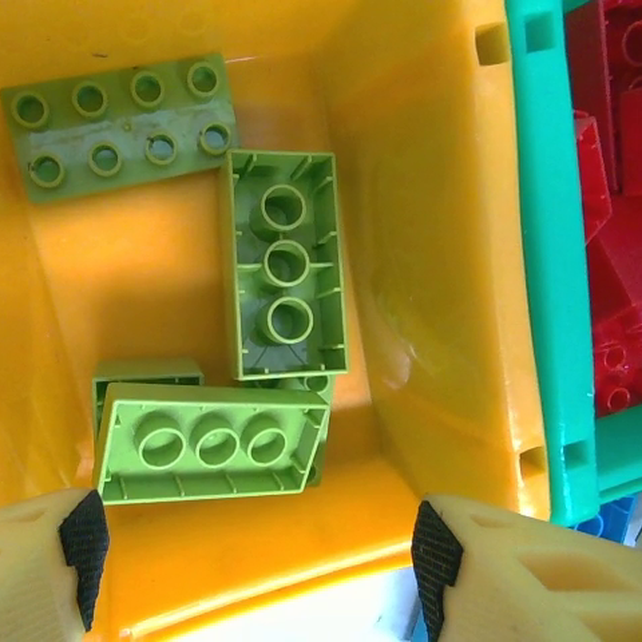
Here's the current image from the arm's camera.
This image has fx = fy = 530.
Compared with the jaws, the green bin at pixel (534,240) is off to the right.
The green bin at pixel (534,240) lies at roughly 10.8 cm from the camera.
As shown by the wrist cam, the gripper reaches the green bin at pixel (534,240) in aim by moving up.
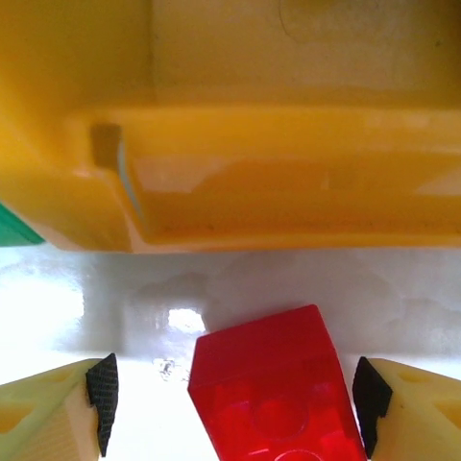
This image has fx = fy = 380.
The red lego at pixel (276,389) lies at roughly 7.5 cm from the camera.
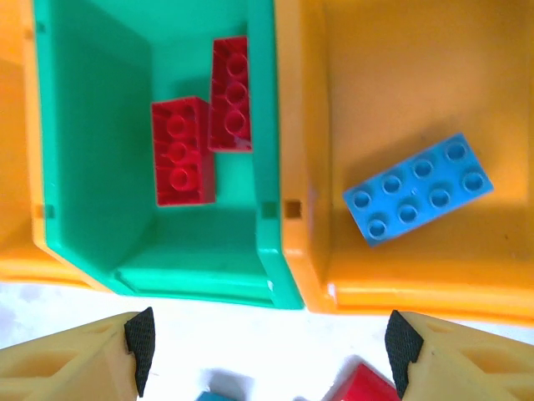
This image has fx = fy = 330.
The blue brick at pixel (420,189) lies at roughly 15.9 cm from the camera.
